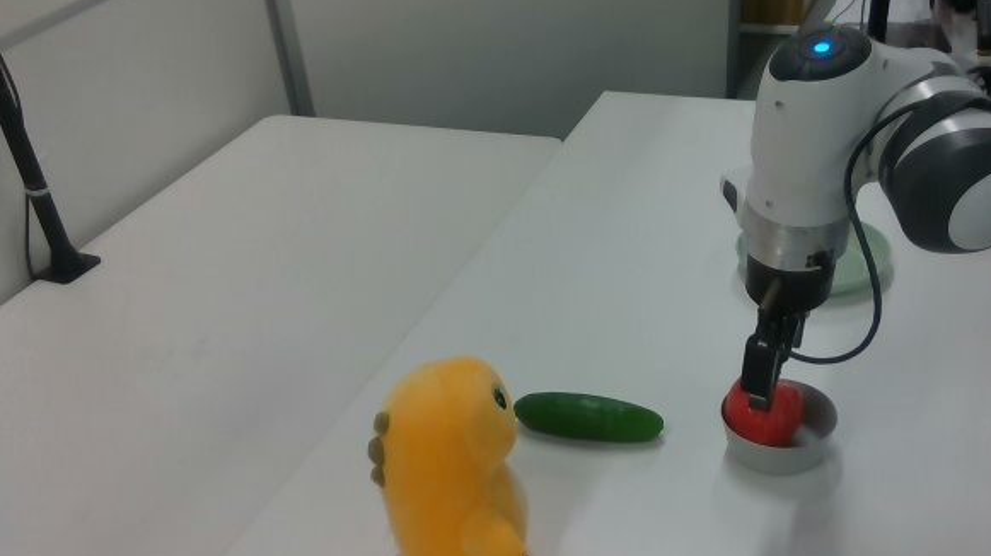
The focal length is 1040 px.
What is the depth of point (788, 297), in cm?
88.0
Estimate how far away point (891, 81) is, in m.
0.762
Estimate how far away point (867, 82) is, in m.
0.741
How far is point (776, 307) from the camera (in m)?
0.892
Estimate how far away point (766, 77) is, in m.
0.763
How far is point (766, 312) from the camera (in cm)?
90.2
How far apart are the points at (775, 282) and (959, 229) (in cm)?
17.8
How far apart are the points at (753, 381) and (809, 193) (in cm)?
19.6
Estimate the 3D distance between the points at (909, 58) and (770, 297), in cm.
22.0
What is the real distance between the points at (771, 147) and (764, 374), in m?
0.213
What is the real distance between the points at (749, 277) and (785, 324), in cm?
5.2
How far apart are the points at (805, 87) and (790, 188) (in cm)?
8.5
